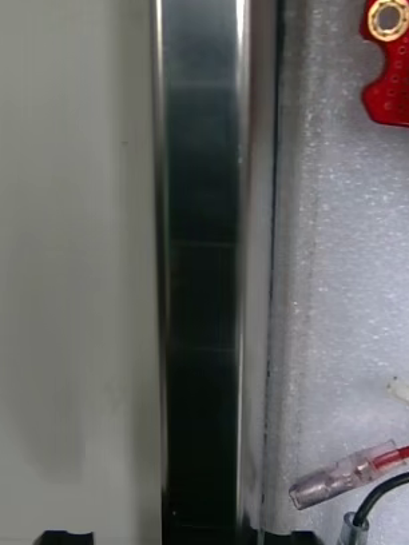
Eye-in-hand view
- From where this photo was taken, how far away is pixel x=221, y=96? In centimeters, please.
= 6.2
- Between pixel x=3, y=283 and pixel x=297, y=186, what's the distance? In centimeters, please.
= 5.9
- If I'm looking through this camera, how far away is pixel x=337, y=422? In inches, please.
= 4.0
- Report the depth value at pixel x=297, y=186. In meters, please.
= 0.090
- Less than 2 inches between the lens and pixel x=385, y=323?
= no
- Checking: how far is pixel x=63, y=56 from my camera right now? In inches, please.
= 3.6
